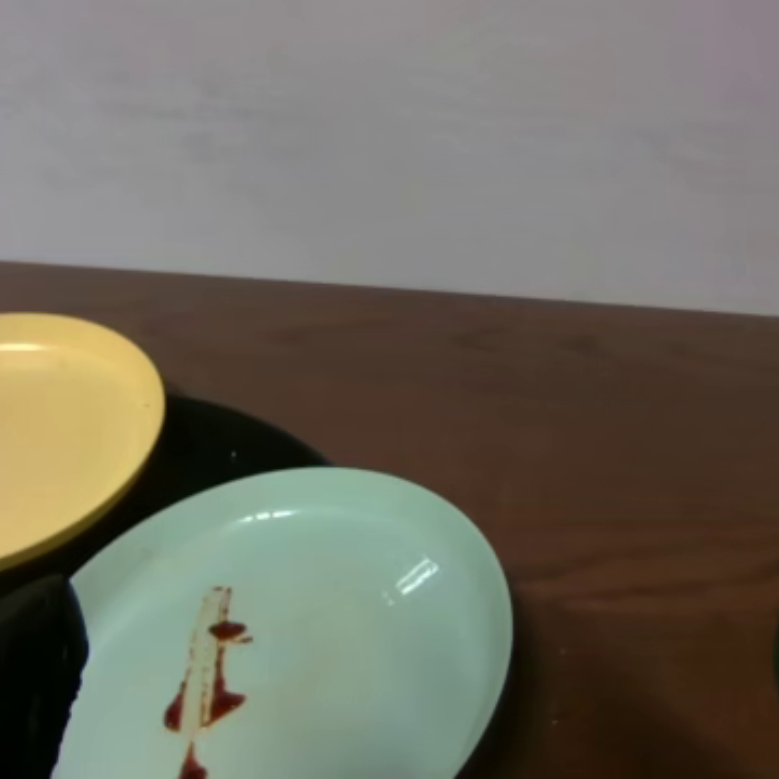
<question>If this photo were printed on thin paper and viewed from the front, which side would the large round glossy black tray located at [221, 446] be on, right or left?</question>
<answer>Left.</answer>
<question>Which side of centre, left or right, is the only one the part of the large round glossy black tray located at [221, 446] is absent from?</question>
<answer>Right.</answer>
